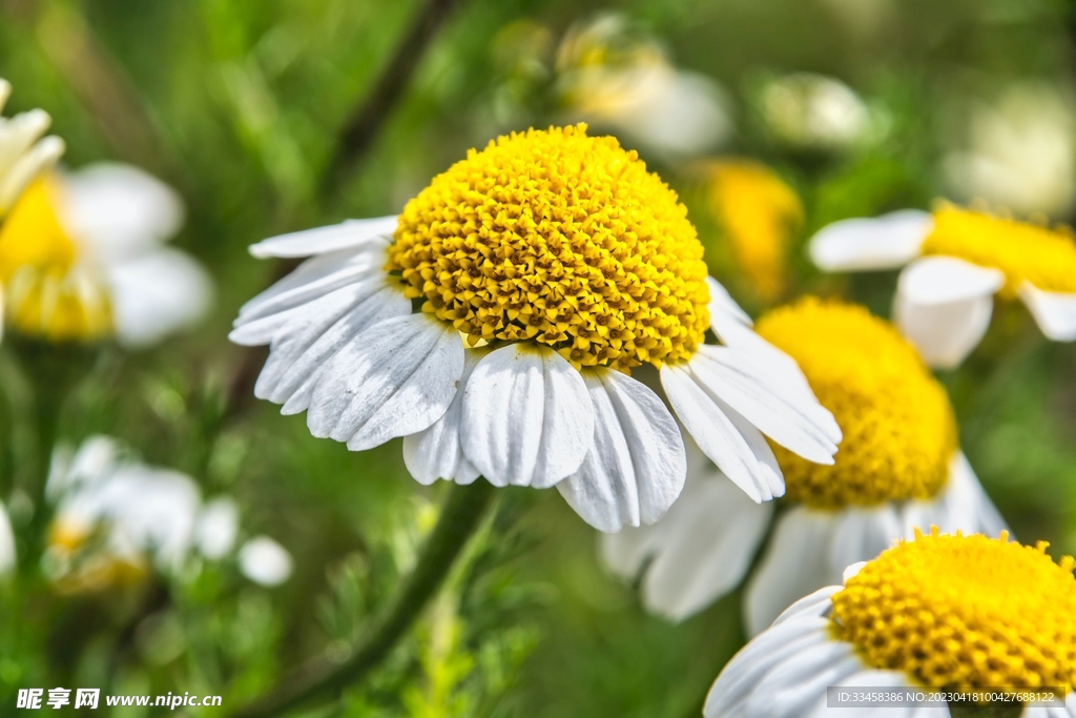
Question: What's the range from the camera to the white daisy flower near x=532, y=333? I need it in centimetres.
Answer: Approximately 5.8 cm.

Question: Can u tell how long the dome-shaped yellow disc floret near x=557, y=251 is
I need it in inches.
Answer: Estimated 0.5 in.

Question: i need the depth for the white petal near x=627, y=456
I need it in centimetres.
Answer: Depth: 5.6 cm.

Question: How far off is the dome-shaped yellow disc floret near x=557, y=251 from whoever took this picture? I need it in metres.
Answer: Maybe 0.059 m.

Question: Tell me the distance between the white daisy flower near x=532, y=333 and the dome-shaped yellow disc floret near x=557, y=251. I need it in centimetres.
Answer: Somewhere around 0.4 cm.

